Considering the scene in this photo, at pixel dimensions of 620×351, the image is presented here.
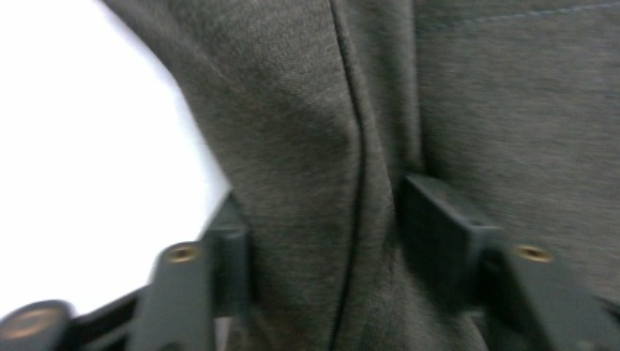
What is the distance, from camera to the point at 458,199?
8.1cm

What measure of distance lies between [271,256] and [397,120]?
5.3cm

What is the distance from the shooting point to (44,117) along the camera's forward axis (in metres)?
0.093

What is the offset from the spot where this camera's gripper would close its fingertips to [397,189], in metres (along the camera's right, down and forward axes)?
(0.017, -0.003, -0.018)

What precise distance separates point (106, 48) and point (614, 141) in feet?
0.501

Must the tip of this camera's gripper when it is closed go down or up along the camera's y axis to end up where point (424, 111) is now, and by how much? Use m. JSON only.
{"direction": "up", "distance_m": 0.027}

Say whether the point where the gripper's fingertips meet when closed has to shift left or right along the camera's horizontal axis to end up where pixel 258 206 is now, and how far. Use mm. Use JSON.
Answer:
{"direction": "left", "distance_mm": 23}

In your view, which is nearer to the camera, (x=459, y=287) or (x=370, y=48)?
(x=459, y=287)

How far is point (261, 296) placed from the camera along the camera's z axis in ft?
0.282

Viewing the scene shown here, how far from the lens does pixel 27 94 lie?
3.61 inches

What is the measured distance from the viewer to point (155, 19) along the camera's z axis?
0.086 metres

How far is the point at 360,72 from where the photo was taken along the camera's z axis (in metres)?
0.086

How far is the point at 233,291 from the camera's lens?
0.073 m

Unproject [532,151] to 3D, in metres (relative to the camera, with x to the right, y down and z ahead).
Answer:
(0.063, -0.007, 0.088)

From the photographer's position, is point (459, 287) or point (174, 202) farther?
point (174, 202)

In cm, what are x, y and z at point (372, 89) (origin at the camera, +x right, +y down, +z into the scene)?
(1.8, -2.5, 9.2)

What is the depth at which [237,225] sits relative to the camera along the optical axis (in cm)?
7.5

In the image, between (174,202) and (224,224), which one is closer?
(224,224)

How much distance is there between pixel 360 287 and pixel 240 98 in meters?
0.060

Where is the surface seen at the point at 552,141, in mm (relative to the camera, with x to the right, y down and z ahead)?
(67, -10, 88)

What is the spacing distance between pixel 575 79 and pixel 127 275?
0.452 feet

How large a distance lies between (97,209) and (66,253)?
0.046 feet

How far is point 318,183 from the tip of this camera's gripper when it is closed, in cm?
3.1

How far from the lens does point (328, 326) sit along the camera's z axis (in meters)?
0.085

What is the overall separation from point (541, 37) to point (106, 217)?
13.3 centimetres
